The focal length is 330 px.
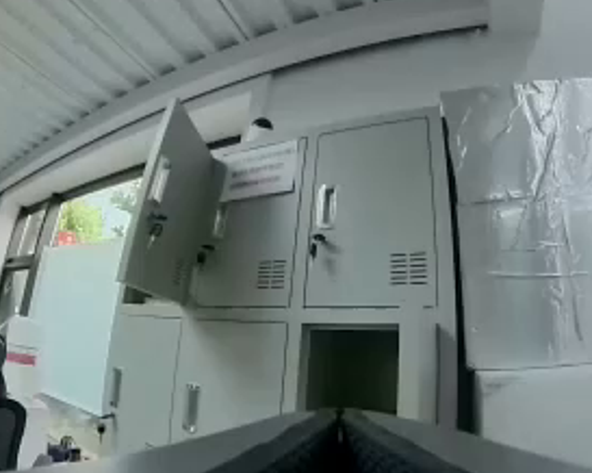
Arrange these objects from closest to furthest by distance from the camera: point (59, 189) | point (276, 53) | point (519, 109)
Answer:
point (519, 109) < point (276, 53) < point (59, 189)

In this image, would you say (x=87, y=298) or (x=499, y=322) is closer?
(x=499, y=322)

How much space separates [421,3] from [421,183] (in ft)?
4.03

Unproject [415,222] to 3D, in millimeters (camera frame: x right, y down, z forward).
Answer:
(227, -28, 598)

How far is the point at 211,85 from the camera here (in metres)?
1.81

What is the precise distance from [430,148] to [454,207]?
0.14 metres

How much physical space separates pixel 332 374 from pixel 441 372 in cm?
32.2

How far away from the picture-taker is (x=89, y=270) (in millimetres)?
2409

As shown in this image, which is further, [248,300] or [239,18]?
[239,18]

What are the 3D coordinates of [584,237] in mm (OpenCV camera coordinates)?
(567, -3, 500)

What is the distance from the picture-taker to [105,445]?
2.493 ft

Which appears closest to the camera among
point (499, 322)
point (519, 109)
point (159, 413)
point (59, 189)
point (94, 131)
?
point (499, 322)

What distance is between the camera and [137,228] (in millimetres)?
599

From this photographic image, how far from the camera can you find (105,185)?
2728 millimetres

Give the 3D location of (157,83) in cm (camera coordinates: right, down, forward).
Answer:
(-91.6, -98.6, 200.0)

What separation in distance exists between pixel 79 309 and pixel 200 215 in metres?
2.14

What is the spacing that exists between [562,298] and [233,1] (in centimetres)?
185.4

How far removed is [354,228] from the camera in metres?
0.65

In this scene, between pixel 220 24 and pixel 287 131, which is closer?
pixel 287 131

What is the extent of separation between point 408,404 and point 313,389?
1.268ft

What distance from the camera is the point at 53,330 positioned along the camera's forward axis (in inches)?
95.46

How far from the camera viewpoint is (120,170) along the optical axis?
2.59m

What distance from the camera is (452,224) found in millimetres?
577
